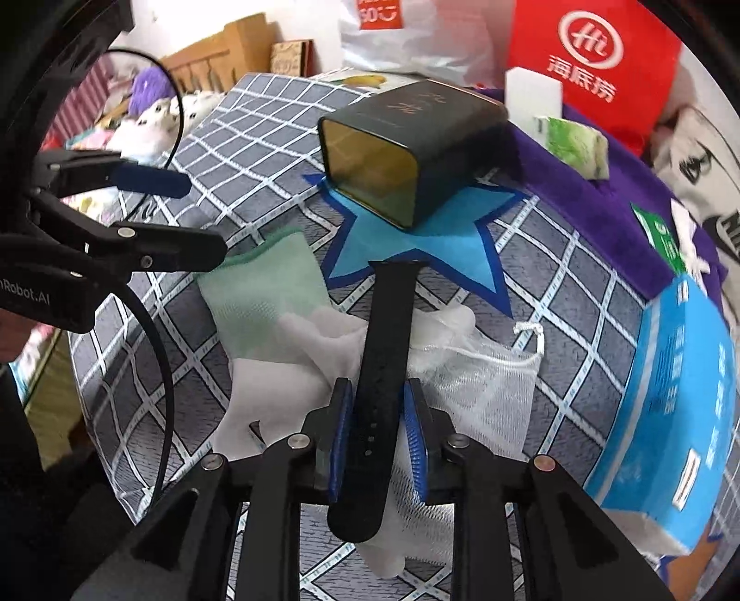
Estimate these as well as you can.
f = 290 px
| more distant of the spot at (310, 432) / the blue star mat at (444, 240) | the blue star mat at (444, 240) |
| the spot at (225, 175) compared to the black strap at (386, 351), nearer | the black strap at (386, 351) |
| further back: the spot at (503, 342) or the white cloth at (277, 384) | the spot at (503, 342) |
